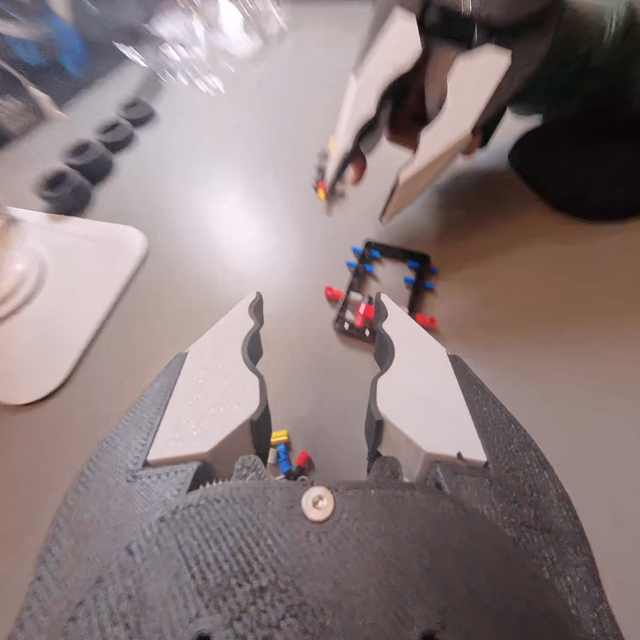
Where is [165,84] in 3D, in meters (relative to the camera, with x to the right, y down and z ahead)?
(-0.211, -0.323, 0.368)

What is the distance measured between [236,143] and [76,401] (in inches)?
11.69

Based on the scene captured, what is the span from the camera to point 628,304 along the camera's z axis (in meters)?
0.202

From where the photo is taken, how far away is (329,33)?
0.404 meters

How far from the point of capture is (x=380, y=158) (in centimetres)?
28.6

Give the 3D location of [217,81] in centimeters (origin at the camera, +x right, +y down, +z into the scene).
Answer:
(-13.6, -31.5, 35.5)

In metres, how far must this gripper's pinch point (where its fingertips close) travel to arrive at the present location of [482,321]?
0.134

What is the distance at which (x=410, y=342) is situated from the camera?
0.097m

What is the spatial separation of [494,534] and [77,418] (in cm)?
24.8

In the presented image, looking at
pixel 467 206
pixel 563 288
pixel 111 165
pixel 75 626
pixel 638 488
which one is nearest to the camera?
pixel 75 626

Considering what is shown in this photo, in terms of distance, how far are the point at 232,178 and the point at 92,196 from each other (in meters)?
0.145

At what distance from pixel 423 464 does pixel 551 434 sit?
0.166 m

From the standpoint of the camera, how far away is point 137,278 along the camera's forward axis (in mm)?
237

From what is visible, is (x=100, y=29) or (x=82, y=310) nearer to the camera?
(x=82, y=310)

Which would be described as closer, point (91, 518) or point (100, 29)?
point (91, 518)

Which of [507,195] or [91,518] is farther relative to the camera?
[507,195]

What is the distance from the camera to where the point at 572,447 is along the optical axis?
165 millimetres

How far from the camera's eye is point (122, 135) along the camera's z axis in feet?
0.997

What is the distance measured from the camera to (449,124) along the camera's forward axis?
15.1 centimetres

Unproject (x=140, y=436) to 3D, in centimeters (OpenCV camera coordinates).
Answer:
(-4.4, 2.8, 6.5)

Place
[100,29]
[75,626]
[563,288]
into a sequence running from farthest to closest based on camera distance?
1. [100,29]
2. [563,288]
3. [75,626]

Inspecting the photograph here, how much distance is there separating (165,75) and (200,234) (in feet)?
0.980

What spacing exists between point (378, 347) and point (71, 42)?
21.40 inches

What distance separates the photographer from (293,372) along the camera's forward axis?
7.68 inches

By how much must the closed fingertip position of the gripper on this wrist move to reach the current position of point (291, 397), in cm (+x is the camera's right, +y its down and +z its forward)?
(-2.0, 6.9, 3.5)

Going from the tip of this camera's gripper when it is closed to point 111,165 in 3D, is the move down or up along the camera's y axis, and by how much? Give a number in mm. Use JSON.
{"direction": "up", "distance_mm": 155}

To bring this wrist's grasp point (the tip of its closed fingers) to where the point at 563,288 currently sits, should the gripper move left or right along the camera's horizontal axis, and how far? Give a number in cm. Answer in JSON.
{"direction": "right", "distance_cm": 19.1}
